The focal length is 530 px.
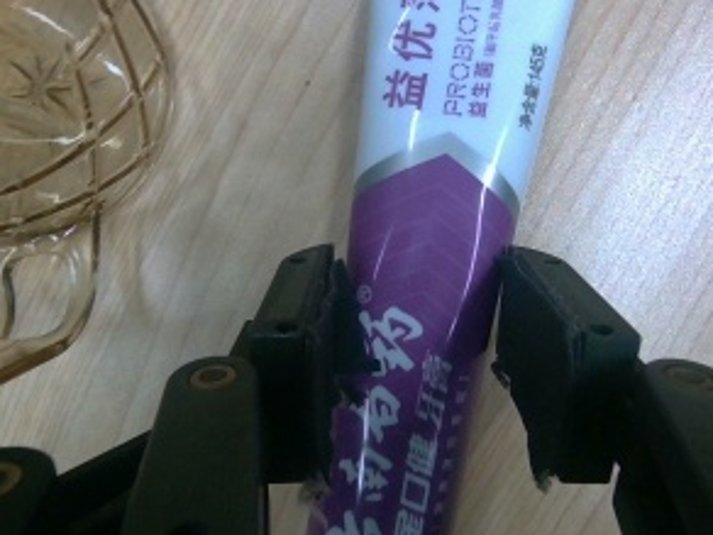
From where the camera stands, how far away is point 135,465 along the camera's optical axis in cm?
6.8

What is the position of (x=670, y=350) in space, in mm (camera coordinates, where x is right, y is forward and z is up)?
(69, 114, -18)

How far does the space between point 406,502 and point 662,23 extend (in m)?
0.11

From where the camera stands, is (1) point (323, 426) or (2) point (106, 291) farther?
(2) point (106, 291)

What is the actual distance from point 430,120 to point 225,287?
0.203ft

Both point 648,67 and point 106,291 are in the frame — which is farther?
point 106,291

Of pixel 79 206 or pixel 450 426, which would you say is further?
pixel 79 206

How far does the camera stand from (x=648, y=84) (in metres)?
0.11

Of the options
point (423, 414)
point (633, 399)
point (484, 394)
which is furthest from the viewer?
point (484, 394)

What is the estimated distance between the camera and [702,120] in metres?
0.11

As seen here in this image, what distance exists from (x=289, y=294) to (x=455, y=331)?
0.093ft

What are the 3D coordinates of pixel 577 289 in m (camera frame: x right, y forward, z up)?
(0.033, 0.078, -0.003)

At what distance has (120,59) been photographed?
12.3 centimetres

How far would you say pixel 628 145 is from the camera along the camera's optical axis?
0.368 ft

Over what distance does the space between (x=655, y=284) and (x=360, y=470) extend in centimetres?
7.5

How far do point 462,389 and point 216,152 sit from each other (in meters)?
0.08

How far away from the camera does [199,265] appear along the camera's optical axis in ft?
0.42

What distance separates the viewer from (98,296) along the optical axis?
13.2 cm

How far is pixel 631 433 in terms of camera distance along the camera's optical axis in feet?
0.22

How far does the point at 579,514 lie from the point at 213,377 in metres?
0.10

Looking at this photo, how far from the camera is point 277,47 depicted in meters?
0.12

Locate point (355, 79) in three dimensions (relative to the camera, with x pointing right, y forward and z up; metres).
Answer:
(0.000, 0.120, 0.042)

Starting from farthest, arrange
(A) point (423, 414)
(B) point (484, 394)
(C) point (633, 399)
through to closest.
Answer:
(B) point (484, 394), (A) point (423, 414), (C) point (633, 399)
